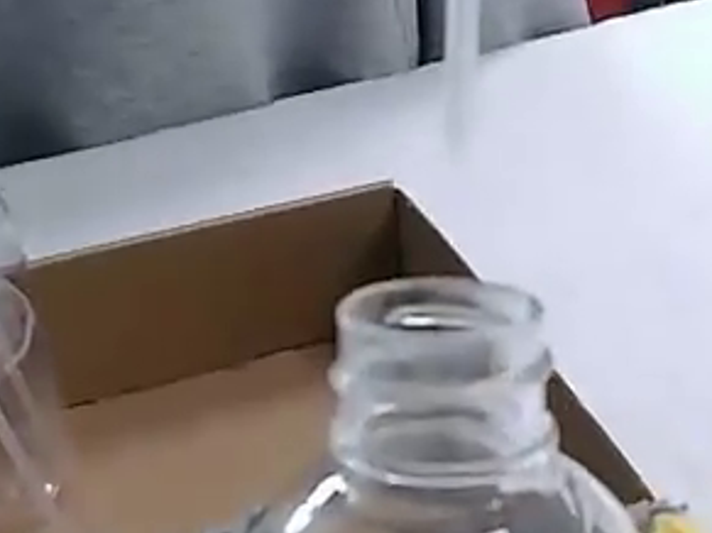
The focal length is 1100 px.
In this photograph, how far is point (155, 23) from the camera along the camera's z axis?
460 millimetres

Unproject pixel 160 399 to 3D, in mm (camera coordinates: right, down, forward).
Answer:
(-59, 40, 332)

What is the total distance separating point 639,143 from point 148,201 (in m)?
0.199

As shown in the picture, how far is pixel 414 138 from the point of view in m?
0.467

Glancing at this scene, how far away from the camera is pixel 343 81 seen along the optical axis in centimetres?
51.5

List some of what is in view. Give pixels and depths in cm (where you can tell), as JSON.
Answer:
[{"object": "cardboard box", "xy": [218, 292], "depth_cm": 32.9}, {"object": "uncapped clear bottle", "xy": [441, 392]}]

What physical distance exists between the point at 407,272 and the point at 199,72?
7.26 inches

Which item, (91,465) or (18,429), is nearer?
(18,429)

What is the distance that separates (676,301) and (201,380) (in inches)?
6.13

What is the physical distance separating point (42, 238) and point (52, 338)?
0.353 ft

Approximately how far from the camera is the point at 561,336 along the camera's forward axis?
0.348 metres

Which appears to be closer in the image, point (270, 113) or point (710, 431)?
point (710, 431)

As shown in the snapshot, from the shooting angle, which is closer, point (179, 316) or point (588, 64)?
point (179, 316)

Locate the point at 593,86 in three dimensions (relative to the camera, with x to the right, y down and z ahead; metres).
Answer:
(0.106, -0.080, 0.495)

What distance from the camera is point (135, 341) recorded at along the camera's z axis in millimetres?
327

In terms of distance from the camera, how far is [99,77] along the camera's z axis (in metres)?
0.464

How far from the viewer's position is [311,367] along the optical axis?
13.39 inches

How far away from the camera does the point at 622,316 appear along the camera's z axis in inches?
13.98
